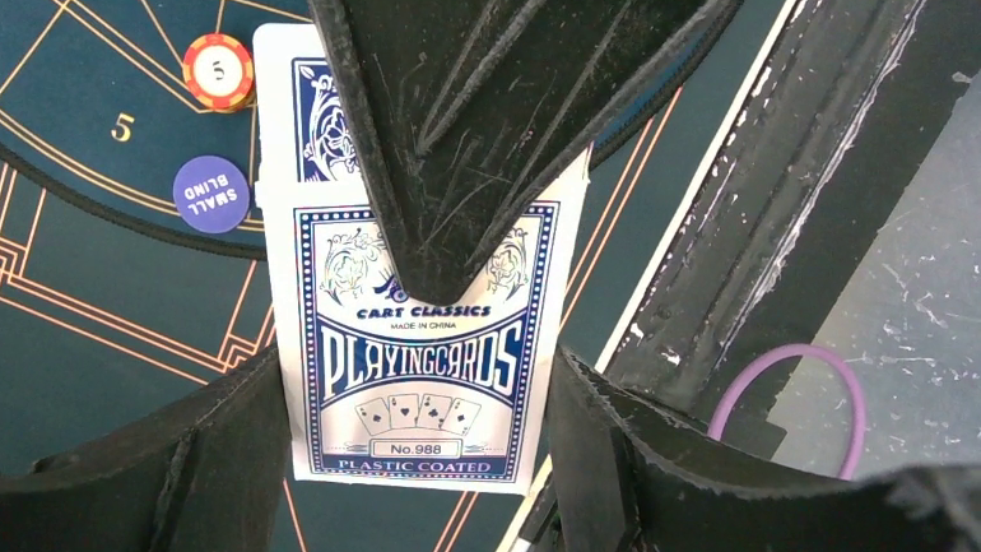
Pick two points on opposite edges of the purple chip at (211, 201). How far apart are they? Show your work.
Physical size ≈ 4.7 cm
Edge pixels: (211, 156), (211, 232)
Size in the image = 232 - 156 = 76 px
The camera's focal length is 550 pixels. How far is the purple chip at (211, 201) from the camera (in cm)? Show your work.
Distance = focal length × physical size / size in the image = 550 × 4.7 / 76 = 34.0 cm
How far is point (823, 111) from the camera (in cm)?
32.5
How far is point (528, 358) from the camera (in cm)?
12.5
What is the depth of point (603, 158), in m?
0.332
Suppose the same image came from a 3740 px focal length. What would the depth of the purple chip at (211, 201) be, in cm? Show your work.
Distance = focal length × physical size / size in the image = 3740 × 4.7 / 76 = 231.3 cm
